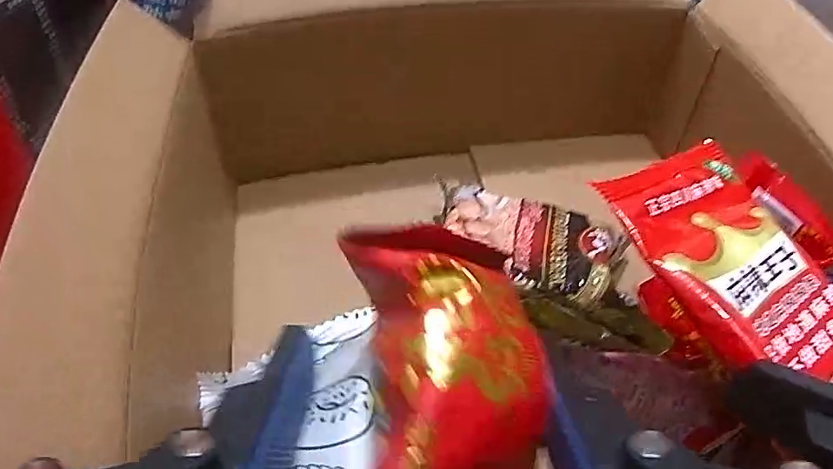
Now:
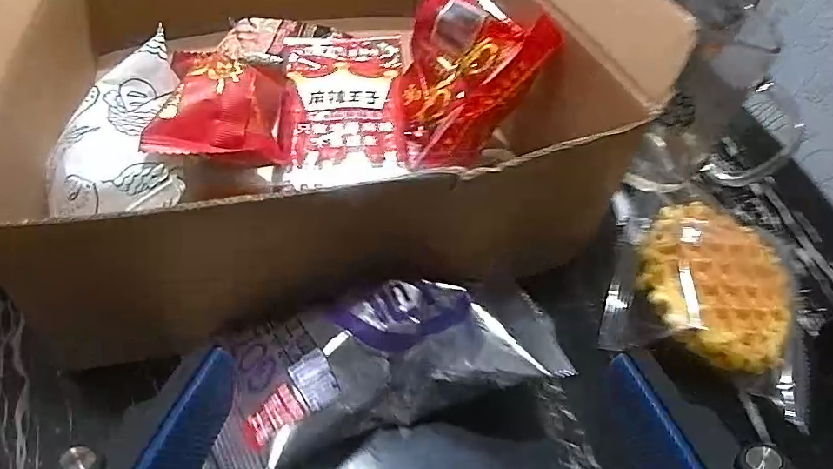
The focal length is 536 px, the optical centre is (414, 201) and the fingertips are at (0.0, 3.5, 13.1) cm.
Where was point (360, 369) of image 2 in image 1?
out of view
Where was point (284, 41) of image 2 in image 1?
[530, 240]
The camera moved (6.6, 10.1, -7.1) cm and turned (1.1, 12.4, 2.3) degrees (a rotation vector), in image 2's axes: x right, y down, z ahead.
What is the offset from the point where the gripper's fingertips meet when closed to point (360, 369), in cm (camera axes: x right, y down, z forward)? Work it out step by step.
Same point in image 1: out of view, so can't triangulate
Depth by eye ~ 15.6 cm
Right of the camera ~ -1.6 cm
Down from the camera ~ 5.1 cm
From the fingertips = (right, down, depth) - fingertips = (-1.6, 5.1, 15.6) - (0.0, 3.5, 13.1) = (-1.6, 1.6, 2.5) cm
Between the fingers? no
